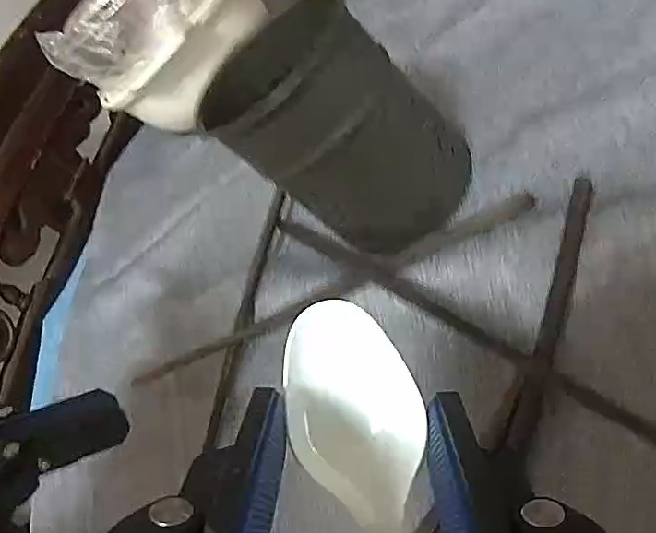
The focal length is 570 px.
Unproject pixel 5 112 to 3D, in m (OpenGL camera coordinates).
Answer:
(-0.376, 0.175, -0.565)

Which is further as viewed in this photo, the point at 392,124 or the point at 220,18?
the point at 220,18

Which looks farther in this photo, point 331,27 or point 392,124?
point 392,124

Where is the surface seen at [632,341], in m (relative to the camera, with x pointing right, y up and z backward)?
(0.099, -0.025, -0.166)

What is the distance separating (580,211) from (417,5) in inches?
8.92

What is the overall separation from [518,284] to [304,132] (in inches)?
3.87

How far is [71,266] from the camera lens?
601 millimetres

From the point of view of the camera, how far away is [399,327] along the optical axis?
23.6cm

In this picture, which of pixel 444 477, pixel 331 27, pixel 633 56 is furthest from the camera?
pixel 633 56

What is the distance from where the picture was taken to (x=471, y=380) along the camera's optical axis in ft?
0.660

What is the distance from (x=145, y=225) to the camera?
474mm

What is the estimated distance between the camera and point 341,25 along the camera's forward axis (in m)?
0.196

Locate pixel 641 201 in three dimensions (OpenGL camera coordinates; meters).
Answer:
(0.115, 0.024, -0.185)

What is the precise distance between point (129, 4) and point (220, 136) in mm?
279

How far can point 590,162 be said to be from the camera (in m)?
0.209

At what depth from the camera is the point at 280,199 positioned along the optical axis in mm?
340

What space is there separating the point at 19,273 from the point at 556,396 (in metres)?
0.558

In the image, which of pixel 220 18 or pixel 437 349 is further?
pixel 220 18

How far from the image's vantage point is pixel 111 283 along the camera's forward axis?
466 millimetres

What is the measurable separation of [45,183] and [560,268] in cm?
58.4

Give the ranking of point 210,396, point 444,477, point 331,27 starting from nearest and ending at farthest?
point 444,477 < point 331,27 < point 210,396

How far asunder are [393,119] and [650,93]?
111 millimetres

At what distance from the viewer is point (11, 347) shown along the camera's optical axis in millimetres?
524
